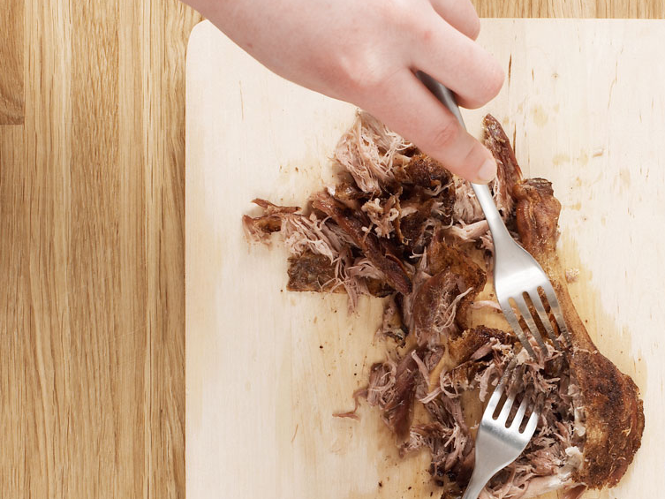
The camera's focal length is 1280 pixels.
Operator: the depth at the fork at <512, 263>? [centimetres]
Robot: The depth is 57 cm.
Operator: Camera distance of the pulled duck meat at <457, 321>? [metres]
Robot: Somewhere near 0.58 m.
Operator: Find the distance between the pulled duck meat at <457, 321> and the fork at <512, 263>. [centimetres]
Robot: My estimate is 4 cm.
